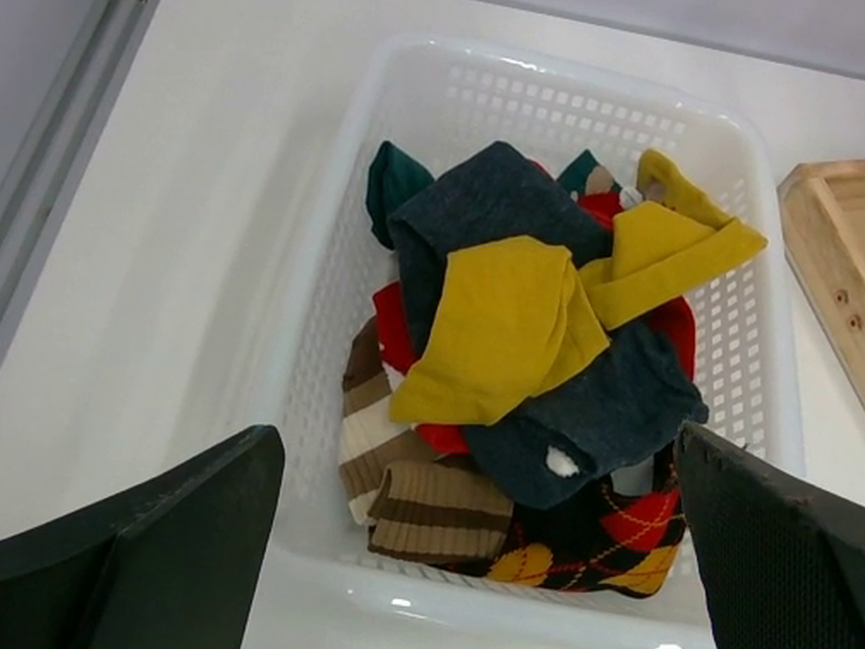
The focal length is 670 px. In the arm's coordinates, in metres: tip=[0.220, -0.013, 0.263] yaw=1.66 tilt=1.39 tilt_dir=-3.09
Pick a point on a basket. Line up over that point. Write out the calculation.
Basket: at (321, 285)
Where the gripper would land: (411, 575)
Error right in the picture ≈ -0.052 m
Error up in the picture ≈ 0.142 m
Picture right, in the arm's axes = (cos(yaw), sin(yaw)) = (cos(1.66), sin(1.66)) = (-0.089, 0.996)
Picture up, in the arm's axes = (-sin(yaw), cos(yaw)) = (-0.996, -0.089)
Move = error right × picture right + error up × picture up = -0.052 × (-0.089, 0.996) + 0.142 × (-0.996, -0.089) = (-0.137, -0.064) m
Goal = tip + move = (0.220, -0.013) + (-0.137, -0.064) = (0.083, -0.077) m
Distance to move = √((-0.137)² + (-0.064)²) = 0.151 m
Already lined up (within 0.02 m)? 0.151 ≥ 0.02, so no
